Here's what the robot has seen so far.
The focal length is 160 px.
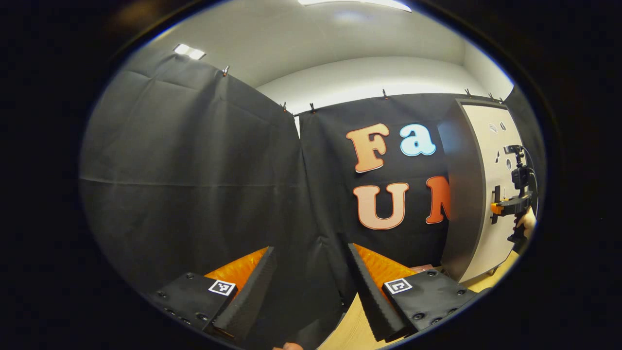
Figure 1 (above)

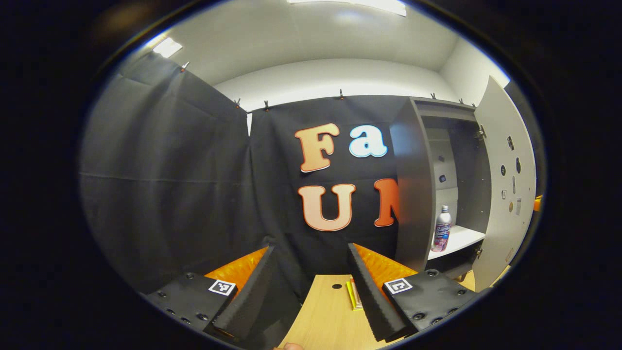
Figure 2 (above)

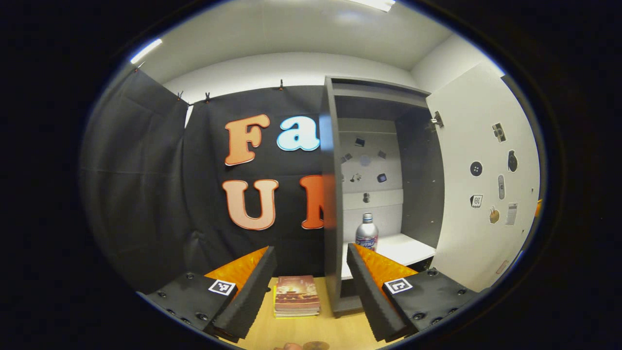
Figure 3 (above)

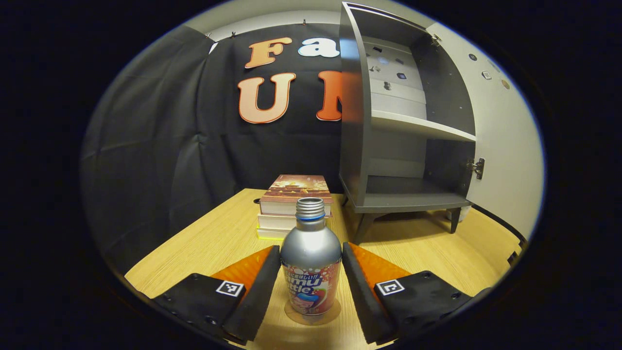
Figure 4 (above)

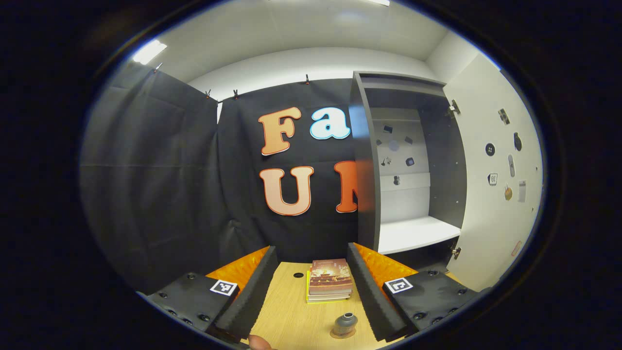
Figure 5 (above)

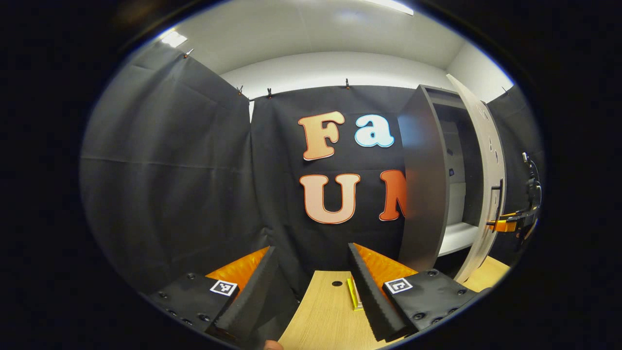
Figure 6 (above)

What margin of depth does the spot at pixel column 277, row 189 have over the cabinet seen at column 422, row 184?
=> 0.477 m
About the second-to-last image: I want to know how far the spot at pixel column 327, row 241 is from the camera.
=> 0.869 m
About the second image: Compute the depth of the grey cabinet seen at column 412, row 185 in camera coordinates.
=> 0.515 m
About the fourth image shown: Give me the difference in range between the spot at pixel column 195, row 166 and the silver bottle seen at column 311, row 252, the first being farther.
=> 0.595 m
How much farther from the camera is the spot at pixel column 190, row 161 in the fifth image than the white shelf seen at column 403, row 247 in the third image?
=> 0.219 m
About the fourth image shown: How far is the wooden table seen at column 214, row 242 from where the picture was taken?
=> 0.323 m
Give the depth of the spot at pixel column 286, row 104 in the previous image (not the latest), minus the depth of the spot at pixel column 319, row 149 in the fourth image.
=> 0.203 m
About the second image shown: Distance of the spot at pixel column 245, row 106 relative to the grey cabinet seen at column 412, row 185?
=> 1.316 m
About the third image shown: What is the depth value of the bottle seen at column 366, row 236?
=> 0.354 m
